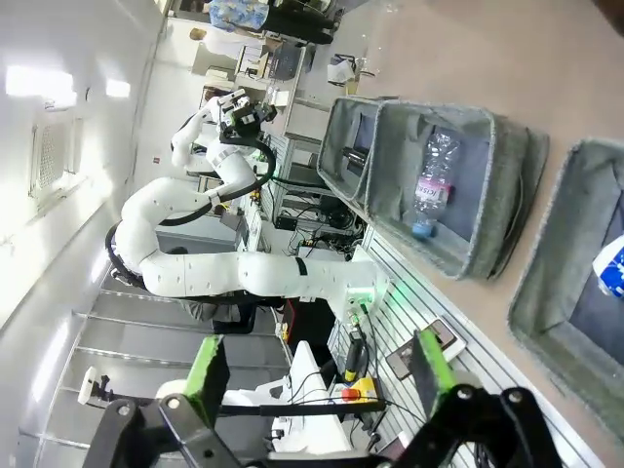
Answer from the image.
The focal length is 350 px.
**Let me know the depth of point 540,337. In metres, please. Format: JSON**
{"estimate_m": 0.329}

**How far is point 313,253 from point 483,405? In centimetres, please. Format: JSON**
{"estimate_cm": 247.5}

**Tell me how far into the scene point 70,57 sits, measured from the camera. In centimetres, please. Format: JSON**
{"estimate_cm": 228.8}

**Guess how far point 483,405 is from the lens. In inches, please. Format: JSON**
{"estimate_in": 3.5}

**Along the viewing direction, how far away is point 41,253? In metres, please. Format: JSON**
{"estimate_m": 2.406}

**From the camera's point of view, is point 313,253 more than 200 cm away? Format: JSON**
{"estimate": true}

